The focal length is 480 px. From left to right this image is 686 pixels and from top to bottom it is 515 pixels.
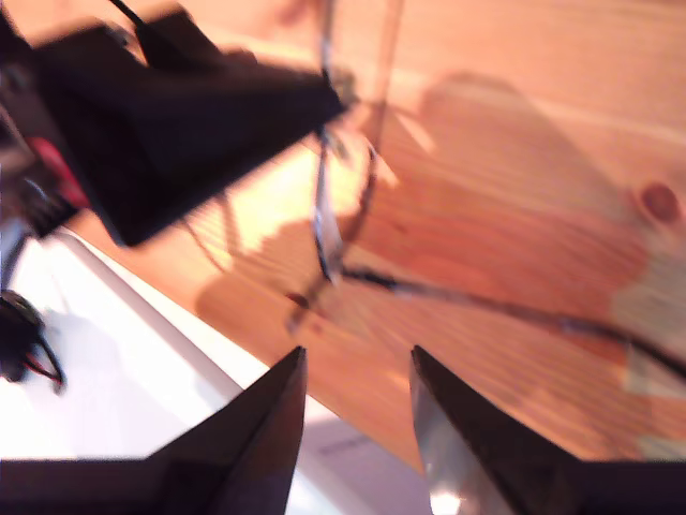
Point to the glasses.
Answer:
(324, 230)

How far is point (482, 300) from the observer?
224 millimetres

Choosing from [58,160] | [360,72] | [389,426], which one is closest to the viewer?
[58,160]

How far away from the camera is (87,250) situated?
395mm

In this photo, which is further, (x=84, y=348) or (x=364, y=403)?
(x=84, y=348)

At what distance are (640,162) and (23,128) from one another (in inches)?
8.56

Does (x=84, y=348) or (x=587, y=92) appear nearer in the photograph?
(x=587, y=92)

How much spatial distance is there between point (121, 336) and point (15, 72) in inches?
10.02

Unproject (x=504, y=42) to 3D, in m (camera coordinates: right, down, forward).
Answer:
(0.072, -0.102, 0.227)

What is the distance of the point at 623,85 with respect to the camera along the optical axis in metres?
0.200

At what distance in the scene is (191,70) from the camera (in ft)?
0.530

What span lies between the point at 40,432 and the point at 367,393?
11.75 inches

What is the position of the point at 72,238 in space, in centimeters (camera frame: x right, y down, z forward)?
(-23.1, -1.8, 40.5)

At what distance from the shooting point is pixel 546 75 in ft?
0.710

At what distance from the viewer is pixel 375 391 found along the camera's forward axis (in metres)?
0.250

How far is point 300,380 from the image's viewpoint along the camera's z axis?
11.6 centimetres

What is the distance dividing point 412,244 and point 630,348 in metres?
0.104

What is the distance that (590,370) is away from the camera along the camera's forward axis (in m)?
0.199
